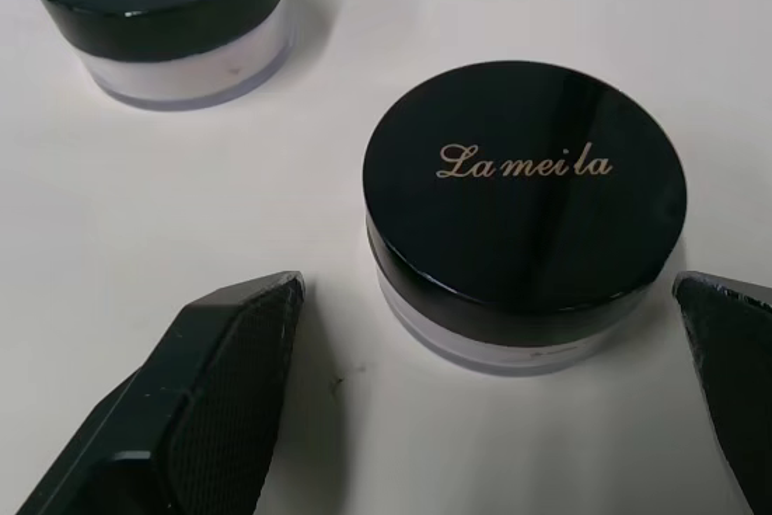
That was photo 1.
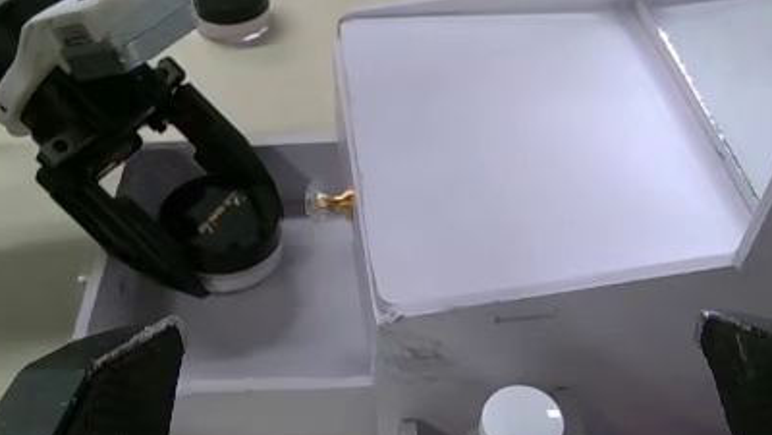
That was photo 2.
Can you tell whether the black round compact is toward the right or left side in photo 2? Left.
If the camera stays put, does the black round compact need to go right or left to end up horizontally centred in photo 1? Left.
